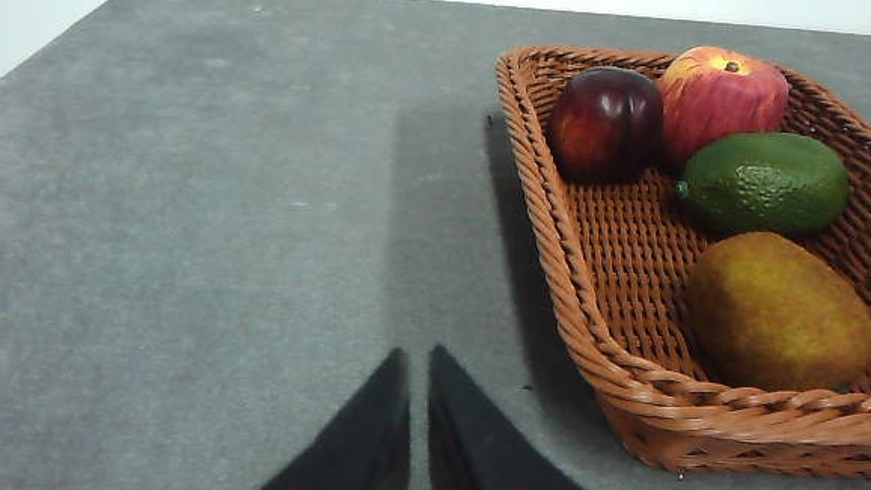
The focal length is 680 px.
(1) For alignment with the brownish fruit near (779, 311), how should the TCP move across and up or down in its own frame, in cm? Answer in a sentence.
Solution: Move the gripper 12.9 cm to the right and 5.2 cm down.
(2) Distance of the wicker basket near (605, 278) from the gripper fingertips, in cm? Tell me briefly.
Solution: About 21.7 cm straight-line.
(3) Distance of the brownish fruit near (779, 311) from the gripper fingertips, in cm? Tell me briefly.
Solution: About 17.9 cm straight-line.
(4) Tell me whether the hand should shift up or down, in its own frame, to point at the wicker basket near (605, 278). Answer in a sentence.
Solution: In the gripper's own frame, pointing straight at the wicker basket near (605, 278) requires the gripper to move down.
